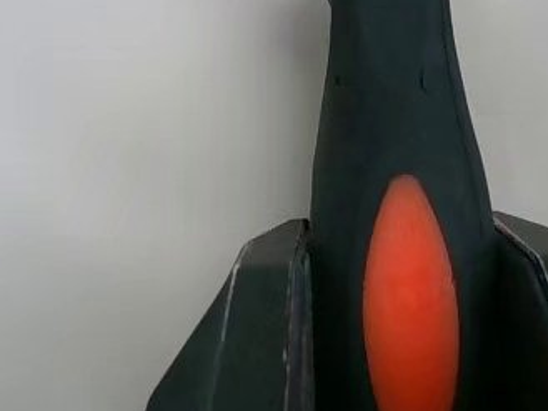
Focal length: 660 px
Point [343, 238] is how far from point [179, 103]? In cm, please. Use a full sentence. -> Taking depth into account, point [179, 103] and point [343, 238] are 4.4 cm apart.
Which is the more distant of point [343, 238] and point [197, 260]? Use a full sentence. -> Of point [343, 238] and point [197, 260], the more remote from the camera is point [197, 260].
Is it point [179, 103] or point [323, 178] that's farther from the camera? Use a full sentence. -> Of the pair point [179, 103] and point [323, 178], the one farther out is point [179, 103].
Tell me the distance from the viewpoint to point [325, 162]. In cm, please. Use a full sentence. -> The estimated depth of point [325, 162] from the camera is 8.7 cm.
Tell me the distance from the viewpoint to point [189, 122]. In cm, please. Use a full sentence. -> Along the camera's viewing axis, point [189, 122] is 10.9 cm out.
